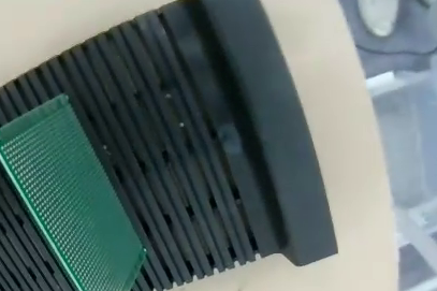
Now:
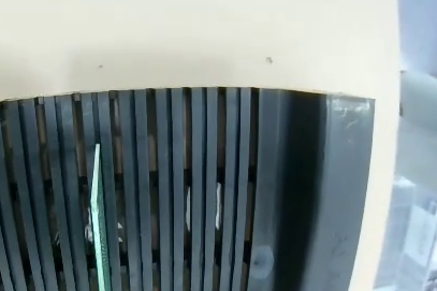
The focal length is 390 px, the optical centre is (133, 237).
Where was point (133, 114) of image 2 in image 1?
[78, 66]
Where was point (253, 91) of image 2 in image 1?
[157, 12]
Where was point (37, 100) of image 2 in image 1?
[15, 80]
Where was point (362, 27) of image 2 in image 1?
out of view
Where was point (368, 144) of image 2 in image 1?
[260, 9]
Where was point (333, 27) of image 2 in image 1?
out of view
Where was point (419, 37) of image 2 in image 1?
out of view
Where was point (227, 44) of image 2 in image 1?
out of view
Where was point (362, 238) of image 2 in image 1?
[344, 96]
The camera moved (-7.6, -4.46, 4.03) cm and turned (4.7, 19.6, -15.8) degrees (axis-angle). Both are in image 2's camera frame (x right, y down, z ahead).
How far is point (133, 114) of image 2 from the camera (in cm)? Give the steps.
Match in image 1: (78, 66)
Lens distortion: too large to triangulate
Estimated depth ~ 16.4 cm
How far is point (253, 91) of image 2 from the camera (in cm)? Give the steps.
Match in image 1: (157, 12)
Lens distortion: too large to triangulate
Estimated depth ~ 16.4 cm
